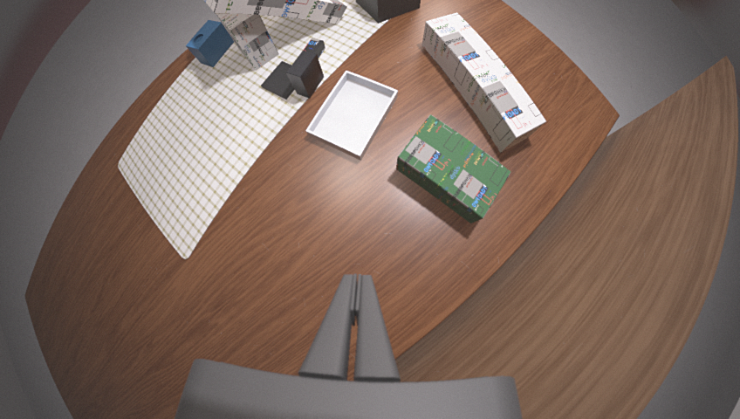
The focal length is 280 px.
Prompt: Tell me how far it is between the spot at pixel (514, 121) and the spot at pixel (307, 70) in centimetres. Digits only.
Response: 27

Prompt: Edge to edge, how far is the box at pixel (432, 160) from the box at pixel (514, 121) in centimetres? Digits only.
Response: 4

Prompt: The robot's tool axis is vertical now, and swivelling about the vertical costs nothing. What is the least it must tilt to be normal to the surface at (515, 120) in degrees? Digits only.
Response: 0

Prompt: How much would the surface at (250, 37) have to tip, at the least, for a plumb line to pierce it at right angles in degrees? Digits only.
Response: 90

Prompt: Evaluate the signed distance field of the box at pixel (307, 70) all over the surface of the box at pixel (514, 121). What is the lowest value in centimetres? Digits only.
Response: 16

